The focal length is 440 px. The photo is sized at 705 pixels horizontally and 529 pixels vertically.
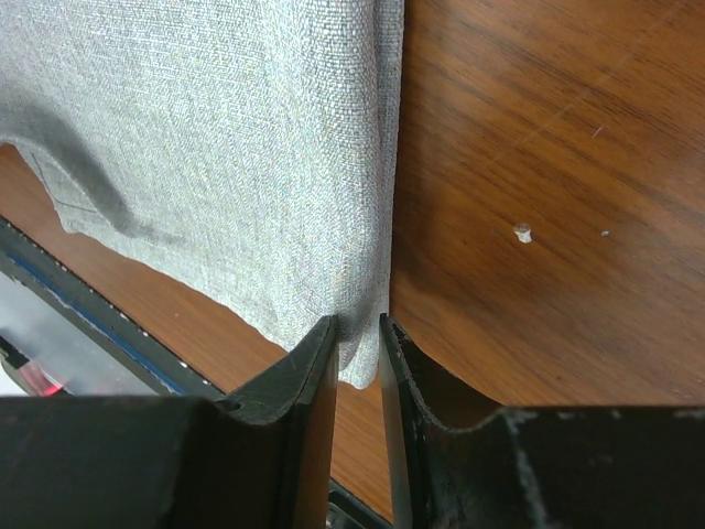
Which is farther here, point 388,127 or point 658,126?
point 388,127

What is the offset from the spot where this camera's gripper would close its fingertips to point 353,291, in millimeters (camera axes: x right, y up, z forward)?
(-2, 10, 14)

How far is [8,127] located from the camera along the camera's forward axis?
0.237 metres

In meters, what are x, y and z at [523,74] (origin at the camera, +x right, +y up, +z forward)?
(0.038, 0.046, 0.099)

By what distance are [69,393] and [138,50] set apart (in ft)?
2.568

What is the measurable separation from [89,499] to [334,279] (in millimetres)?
138

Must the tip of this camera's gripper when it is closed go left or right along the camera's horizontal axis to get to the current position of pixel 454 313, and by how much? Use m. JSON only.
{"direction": "right", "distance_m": 0.035}

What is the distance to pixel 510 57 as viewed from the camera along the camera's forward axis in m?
0.099

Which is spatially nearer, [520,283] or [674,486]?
[674,486]

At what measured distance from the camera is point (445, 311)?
16.0 centimetres

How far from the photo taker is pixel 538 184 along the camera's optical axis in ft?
0.372

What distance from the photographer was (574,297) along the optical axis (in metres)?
0.128

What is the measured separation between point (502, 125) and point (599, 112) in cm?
2.2

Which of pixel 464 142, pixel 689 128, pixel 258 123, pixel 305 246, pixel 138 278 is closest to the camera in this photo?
pixel 689 128

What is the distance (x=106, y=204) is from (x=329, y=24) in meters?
0.189

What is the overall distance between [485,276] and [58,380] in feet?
2.725

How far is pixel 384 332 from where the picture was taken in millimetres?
124

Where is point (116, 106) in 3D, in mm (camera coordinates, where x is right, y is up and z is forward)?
(-104, 70, 182)

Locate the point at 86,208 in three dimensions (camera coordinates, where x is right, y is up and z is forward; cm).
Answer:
(-16.4, 3.7, 25.7)

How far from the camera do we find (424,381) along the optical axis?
0.286ft

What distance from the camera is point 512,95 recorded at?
0.104 m

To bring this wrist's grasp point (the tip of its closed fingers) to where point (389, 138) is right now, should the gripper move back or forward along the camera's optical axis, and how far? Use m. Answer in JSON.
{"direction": "back", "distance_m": 0.024}

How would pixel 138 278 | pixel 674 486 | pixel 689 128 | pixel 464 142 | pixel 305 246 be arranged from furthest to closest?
pixel 138 278 → pixel 305 246 → pixel 464 142 → pixel 689 128 → pixel 674 486

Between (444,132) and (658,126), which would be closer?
(658,126)

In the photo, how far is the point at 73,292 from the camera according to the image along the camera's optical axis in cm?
38.9

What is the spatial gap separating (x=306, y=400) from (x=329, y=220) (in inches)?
3.34

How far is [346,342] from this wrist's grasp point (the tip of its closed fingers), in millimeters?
36
